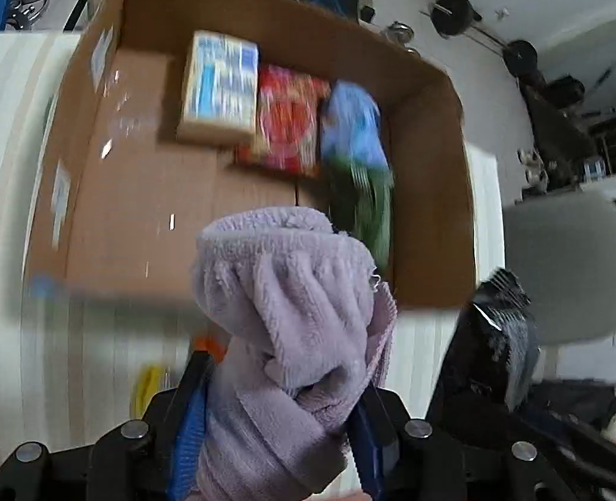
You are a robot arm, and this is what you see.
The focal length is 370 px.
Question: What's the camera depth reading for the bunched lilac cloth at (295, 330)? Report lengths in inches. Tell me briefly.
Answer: Estimated at 3.5 inches.

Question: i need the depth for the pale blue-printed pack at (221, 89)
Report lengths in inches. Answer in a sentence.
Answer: It's roughly 11.3 inches from the lens.

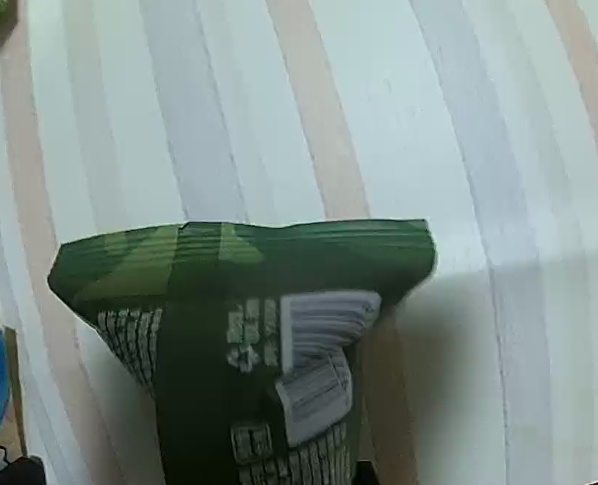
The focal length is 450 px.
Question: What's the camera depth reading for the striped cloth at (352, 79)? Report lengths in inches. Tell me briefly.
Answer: Estimated at 5.0 inches.

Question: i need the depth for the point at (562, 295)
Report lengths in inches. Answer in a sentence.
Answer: It's roughly 4.8 inches from the lens.

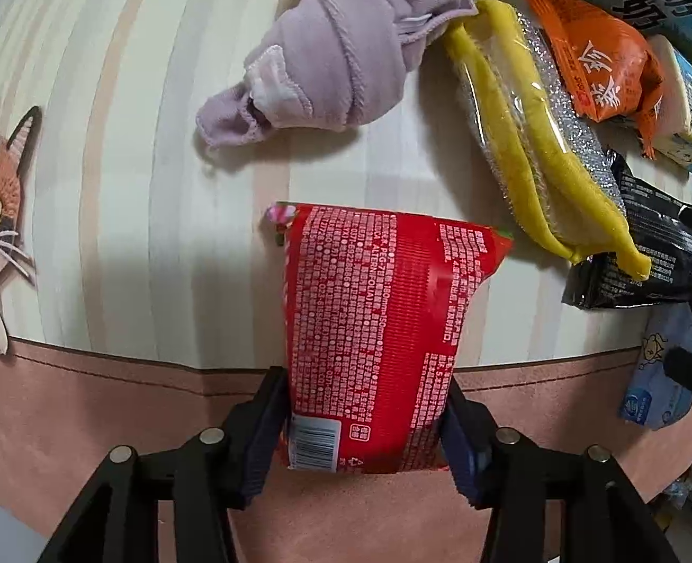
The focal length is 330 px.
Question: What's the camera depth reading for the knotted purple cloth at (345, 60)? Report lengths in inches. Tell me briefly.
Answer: Estimated at 3.3 inches.

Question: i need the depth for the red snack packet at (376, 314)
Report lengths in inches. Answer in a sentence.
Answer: It's roughly 3.3 inches from the lens.

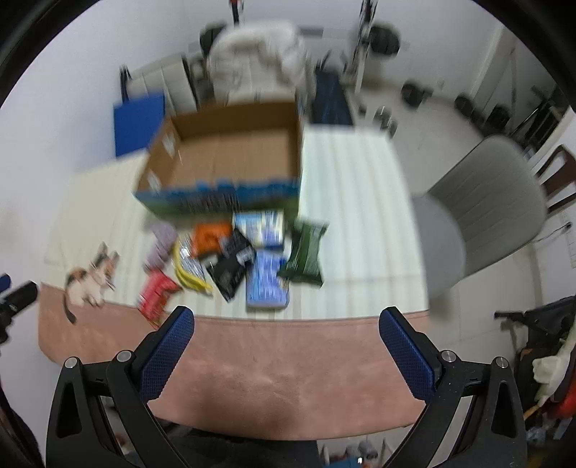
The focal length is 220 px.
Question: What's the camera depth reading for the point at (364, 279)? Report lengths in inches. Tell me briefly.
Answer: Estimated at 15.1 inches.

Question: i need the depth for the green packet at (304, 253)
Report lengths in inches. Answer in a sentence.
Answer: It's roughly 14.4 inches from the lens.

